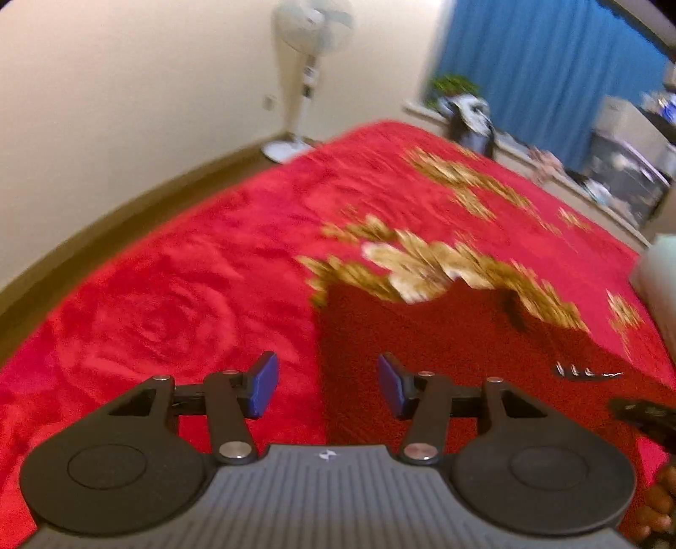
Prompt: Please identify which of the dark red cardigan at x=442, y=337 and the standing fan at x=309, y=53 is nearest the camera. Return JSON.
Response: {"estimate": "dark red cardigan"}

Prompt: If you measured straight from the surface at x=129, y=344 to the dark red cardigan at x=442, y=337 with a ruler, what would you get? [m] Return JSON.
Response: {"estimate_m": 0.31}

Prompt: In this image, which is closer: the surface at x=247, y=204 or the blue curtain at x=537, y=71? Return JSON.
Response: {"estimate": "surface at x=247, y=204"}

Prompt: How much more depth does the surface at x=223, y=111 have than the surface at x=543, y=305? [m] Return JSON.
Response: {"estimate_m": 0.91}

